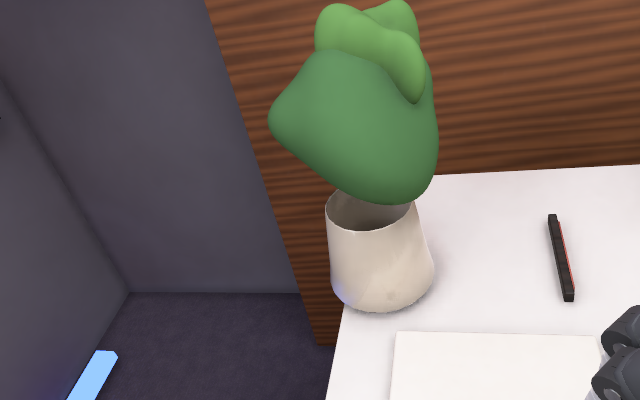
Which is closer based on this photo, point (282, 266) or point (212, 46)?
point (212, 46)

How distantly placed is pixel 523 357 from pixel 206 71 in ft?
3.485

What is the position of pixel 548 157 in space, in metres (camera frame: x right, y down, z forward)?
(0.474, -0.088, 1.108)

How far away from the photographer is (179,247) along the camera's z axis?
1844mm

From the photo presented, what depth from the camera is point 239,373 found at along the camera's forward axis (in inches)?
65.23

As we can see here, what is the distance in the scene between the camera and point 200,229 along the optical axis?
1.767 m

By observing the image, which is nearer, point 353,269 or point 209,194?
point 353,269

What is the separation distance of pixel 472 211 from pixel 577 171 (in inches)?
7.77

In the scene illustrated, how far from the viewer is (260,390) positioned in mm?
1593

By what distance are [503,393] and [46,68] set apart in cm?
142.5

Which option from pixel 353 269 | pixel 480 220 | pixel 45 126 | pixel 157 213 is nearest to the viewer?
pixel 353 269

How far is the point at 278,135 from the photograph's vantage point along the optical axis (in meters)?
0.618

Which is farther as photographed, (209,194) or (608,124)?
(209,194)

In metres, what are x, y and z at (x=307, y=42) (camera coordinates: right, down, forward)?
(-0.025, -0.310, 1.049)

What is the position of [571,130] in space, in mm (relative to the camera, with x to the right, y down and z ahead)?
(500, -138, 1061)

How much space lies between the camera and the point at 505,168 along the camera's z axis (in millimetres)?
1144

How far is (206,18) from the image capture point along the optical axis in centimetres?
129.4

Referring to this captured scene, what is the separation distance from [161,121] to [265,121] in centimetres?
47.0

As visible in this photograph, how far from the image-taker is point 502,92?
1.038 m

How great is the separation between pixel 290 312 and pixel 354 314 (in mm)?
1092

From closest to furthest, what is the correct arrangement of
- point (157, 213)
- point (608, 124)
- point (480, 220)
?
point (480, 220), point (608, 124), point (157, 213)

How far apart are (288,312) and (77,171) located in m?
0.826

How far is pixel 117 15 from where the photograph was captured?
4.376ft
